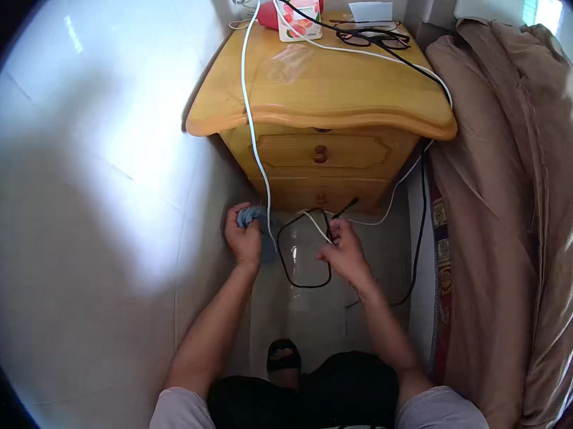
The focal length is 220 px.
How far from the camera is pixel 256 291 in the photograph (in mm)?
663

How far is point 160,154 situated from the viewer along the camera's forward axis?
10.68 inches

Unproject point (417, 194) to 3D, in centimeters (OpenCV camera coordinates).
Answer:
(33.0, -5.2, 48.3)

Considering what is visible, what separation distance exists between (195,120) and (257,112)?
95mm

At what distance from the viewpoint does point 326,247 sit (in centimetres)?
39.4

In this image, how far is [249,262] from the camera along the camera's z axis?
40.5 centimetres

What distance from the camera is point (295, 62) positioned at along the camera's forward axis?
244mm

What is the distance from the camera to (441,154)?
28.0 centimetres

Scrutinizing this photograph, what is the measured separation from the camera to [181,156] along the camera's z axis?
1.012ft

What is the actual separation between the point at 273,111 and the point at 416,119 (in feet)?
0.591

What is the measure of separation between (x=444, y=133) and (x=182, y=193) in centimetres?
39.2

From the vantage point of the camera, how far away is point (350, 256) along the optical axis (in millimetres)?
361

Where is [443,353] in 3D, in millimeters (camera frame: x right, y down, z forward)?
(250, 228, 234)

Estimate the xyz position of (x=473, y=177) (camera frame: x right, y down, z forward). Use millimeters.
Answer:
(237, -51, 203)

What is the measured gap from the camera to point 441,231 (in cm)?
30.5
